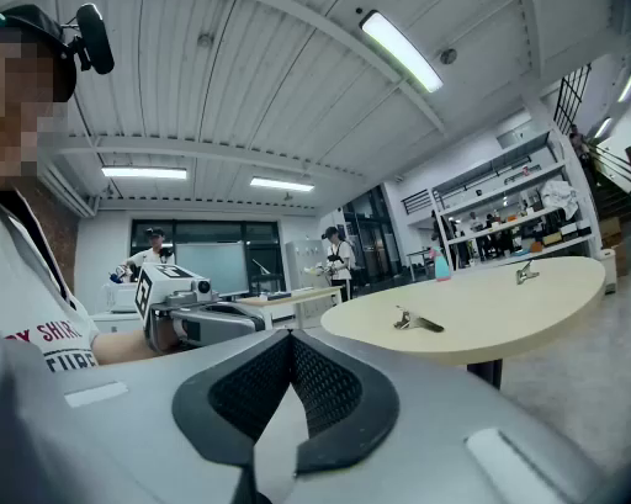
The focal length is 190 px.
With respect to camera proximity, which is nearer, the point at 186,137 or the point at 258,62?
the point at 258,62

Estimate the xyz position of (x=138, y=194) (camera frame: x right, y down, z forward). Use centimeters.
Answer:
(-325.8, -99.9, 243.9)

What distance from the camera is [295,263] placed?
393.7cm

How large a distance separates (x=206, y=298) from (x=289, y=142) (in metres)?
2.626

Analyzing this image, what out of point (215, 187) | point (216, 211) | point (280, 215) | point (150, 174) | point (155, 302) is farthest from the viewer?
point (280, 215)

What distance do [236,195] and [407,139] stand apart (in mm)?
3318

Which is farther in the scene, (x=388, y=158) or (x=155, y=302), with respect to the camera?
(x=388, y=158)

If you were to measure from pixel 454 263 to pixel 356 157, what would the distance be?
2.236m

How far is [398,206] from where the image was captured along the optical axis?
5.310 m

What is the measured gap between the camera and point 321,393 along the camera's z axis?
0.083m

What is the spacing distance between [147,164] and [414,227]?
666.4cm

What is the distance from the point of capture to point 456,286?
28.30 inches

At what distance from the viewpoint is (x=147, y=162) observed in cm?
182.1

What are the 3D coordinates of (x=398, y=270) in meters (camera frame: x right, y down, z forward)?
(2.415, 0.563, 5.300)

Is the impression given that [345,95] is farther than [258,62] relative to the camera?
Yes

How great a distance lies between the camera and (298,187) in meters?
2.937

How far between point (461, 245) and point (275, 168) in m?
3.179

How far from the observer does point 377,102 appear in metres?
1.831

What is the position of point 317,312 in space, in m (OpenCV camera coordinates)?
(0.049, 1.209, 3.698)

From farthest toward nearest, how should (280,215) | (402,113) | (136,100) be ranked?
(280,215), (402,113), (136,100)

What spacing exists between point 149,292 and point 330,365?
215mm

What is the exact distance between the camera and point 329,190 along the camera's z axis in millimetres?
3953

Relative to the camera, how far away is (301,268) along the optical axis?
3.945m
